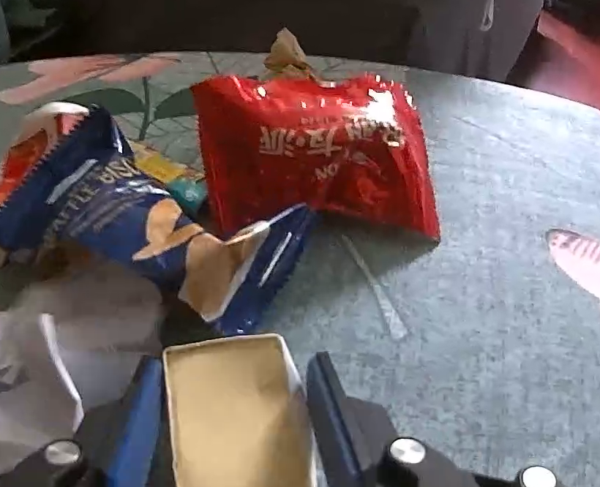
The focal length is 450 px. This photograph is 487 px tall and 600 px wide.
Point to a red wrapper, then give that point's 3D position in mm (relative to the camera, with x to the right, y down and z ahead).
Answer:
(317, 155), at (7, -34, 173)

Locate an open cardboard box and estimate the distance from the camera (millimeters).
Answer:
(235, 416), 110 millimeters

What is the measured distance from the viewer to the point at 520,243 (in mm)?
190

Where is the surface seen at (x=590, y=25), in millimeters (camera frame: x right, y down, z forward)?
(1633, -1171, 1857)

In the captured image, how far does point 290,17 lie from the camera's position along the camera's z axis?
44.9cm

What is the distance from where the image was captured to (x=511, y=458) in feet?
0.414

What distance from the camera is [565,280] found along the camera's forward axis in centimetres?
17.5

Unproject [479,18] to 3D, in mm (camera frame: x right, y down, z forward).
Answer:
(207, -247, 428)

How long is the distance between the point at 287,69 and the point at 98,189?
0.146m

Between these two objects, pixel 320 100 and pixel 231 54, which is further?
pixel 231 54

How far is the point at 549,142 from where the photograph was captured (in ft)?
0.809

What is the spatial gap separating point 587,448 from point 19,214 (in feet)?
0.731

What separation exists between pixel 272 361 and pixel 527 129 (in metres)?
0.229

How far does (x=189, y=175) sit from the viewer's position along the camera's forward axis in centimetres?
20.4

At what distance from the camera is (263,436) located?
0.108 meters

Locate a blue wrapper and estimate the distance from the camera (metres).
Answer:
[125,219], 0.129 metres

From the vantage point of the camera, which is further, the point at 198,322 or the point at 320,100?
the point at 320,100

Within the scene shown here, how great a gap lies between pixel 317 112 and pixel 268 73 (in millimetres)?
136

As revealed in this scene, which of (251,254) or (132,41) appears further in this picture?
(132,41)

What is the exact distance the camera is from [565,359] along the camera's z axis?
0.491 ft
